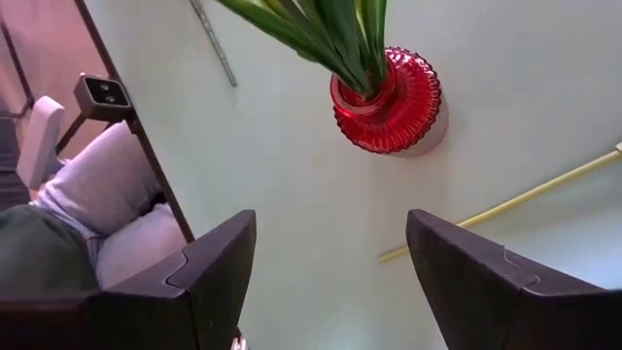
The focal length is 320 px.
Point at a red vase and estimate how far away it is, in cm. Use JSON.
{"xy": [390, 95], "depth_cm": 13.3}
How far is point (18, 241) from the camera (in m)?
0.59
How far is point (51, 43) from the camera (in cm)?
207.3
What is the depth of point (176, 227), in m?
0.64
